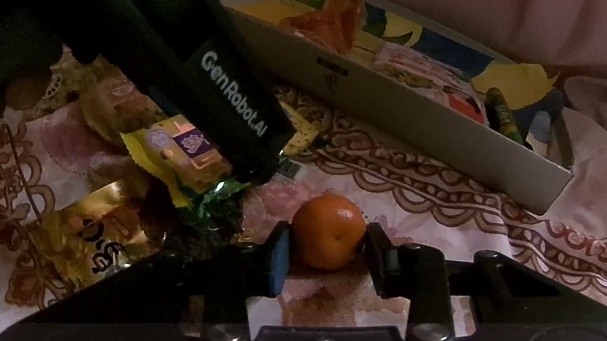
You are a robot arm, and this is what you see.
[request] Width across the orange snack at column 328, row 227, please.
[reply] 2.8 cm.
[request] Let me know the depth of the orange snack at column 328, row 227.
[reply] 13.0 cm.
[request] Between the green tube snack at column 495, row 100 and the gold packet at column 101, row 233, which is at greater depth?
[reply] The green tube snack.
